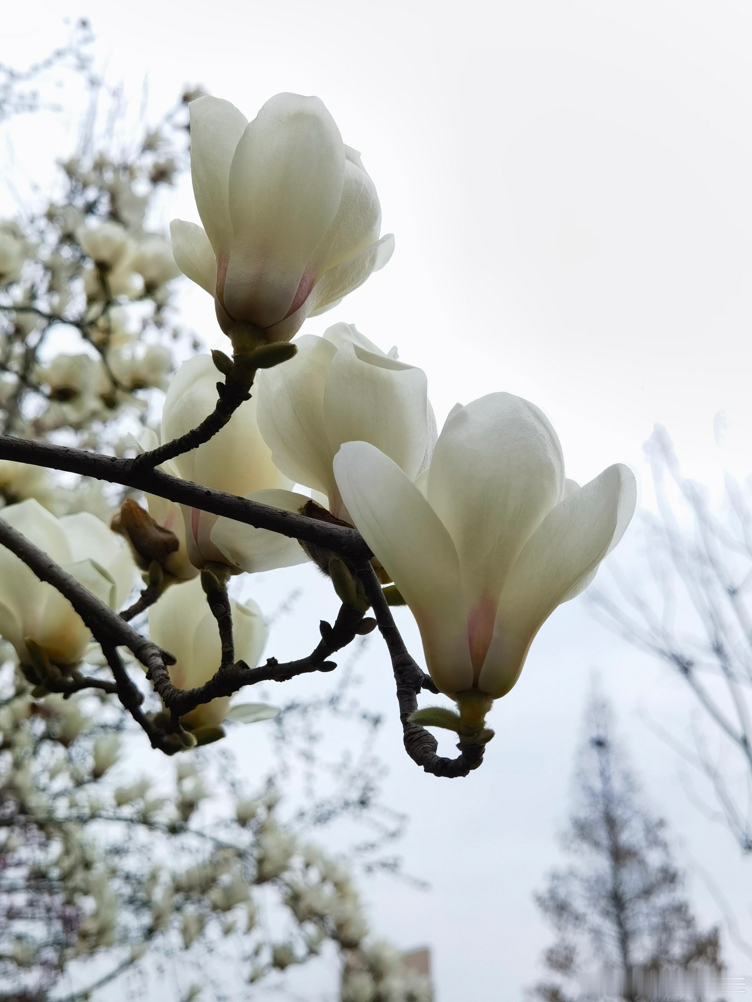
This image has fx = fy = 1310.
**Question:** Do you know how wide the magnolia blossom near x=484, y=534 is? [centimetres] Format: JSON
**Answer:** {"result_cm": 8.2}

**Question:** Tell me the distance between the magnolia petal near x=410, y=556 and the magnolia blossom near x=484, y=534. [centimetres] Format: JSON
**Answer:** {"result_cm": 2.1}

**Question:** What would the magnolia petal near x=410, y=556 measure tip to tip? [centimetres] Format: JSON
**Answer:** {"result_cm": 7.1}

